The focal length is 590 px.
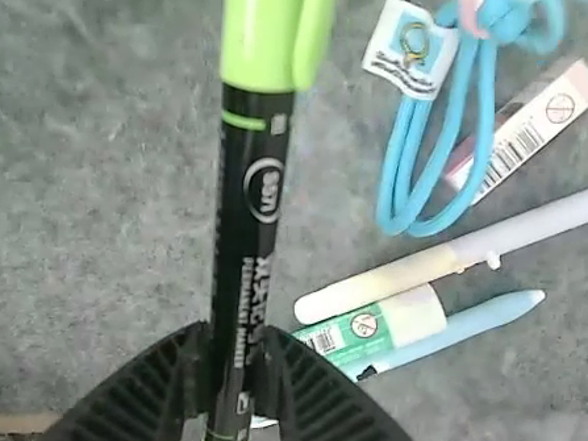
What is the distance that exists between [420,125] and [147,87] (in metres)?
0.10

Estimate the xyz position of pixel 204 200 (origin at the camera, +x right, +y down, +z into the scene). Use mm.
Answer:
(-33, -7, 220)

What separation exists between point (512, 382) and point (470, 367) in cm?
2.0

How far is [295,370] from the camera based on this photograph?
0.12 meters

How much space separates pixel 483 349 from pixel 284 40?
0.19m

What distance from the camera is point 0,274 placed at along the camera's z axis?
0.723 feet

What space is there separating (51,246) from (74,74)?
0.06 metres

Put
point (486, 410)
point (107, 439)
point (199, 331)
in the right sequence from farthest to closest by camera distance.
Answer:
point (486, 410) > point (199, 331) > point (107, 439)

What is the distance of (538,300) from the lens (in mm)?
239

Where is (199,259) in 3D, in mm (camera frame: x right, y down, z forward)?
(-36, 15, 226)

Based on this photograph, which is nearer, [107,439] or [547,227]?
[107,439]

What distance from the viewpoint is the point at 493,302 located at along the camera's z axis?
240mm

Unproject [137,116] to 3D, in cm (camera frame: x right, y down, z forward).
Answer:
(-5.5, -3.7, 21.0)

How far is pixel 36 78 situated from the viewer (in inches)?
8.03

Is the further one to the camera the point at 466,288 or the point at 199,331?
the point at 466,288

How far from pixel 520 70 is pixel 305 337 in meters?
0.12

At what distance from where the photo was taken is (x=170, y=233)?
0.22 m

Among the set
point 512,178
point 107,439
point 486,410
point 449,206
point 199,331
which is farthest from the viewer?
point 486,410

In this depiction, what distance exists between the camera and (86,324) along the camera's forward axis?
22.9cm

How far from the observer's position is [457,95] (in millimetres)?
213

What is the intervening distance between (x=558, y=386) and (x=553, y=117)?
0.387ft

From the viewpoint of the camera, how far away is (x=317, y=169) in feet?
0.72

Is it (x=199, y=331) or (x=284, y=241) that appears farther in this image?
(x=284, y=241)
